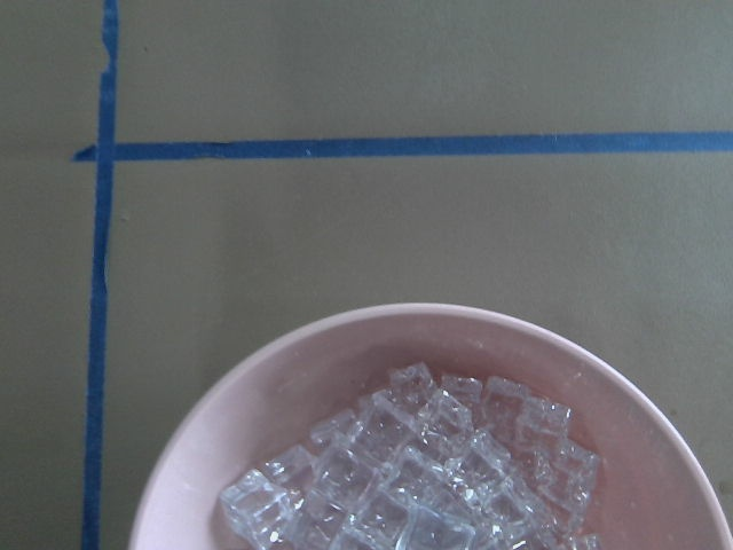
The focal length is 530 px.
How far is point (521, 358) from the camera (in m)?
0.217
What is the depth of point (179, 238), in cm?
28.8
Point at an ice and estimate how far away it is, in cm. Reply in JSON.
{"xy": [258, 509], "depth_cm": 22.8}
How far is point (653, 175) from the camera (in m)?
0.269
